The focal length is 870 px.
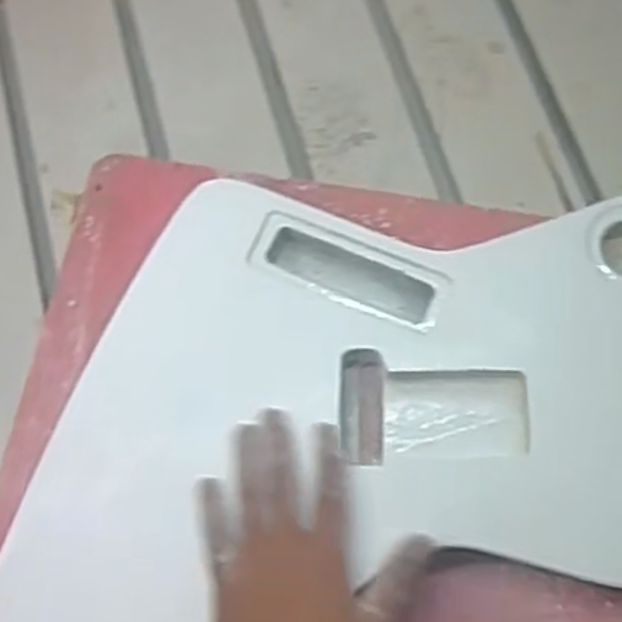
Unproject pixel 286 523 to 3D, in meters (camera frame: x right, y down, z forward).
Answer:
(-0.014, 0.124, 0.533)

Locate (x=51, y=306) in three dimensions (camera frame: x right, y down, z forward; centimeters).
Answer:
(-18.9, -0.6, 65.0)

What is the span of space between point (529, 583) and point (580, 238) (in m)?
0.227

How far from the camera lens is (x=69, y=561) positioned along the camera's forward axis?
583 mm

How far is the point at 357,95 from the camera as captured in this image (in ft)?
2.259

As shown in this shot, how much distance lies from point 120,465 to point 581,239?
34.4 cm

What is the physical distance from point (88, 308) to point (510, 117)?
35.6cm

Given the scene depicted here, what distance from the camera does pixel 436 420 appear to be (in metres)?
0.584

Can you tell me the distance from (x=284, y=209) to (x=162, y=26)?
0.230 meters

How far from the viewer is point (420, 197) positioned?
0.652m

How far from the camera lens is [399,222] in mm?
652

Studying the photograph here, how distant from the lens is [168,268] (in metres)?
0.600

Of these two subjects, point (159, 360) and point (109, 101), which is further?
point (109, 101)

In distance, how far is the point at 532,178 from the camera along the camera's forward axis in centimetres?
66.1

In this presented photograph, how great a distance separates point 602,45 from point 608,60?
0.014 m

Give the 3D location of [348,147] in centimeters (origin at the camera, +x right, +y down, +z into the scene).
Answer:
(3.0, -13.0, 67.6)

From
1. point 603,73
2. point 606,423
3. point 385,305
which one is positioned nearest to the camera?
point 606,423

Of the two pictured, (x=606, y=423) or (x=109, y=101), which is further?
(x=109, y=101)

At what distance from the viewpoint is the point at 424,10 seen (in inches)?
27.79

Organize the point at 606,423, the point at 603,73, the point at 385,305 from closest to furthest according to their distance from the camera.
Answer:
the point at 606,423 → the point at 385,305 → the point at 603,73

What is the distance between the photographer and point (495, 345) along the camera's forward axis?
57.5 cm

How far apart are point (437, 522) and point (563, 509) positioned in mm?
79

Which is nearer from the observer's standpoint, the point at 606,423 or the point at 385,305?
the point at 606,423
